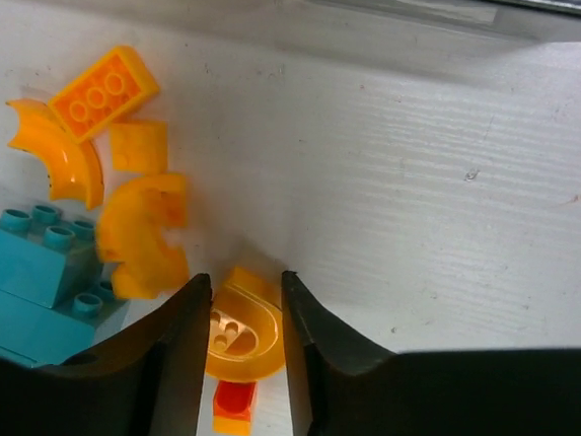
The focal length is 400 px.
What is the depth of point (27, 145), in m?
0.138
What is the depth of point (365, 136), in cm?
12.7
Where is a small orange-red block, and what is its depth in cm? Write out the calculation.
Position in the image: (234, 398)
Edges: (213, 405), (253, 410)
Apparent size = sqrt((253 - 213)^2 + (410 - 405)^2) = 40 px
Actual size ≈ 1.6 cm
Depth = focal length * actual size / apparent size = 400 * 1.6 / 40 = 16.0 cm
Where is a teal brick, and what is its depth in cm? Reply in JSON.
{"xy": [37, 257], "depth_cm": 12.8}
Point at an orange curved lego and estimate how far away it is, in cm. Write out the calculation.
Position in the image: (72, 164)
Edges: (15, 100), (97, 205)
Apparent size = sqrt((97 - 15)^2 + (205 - 100)^2) = 133 px
Actual size ≈ 4.4 cm
Depth = focal length * actual size / apparent size = 400 * 4.4 / 133 = 13.2 cm
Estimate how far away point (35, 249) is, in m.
0.128
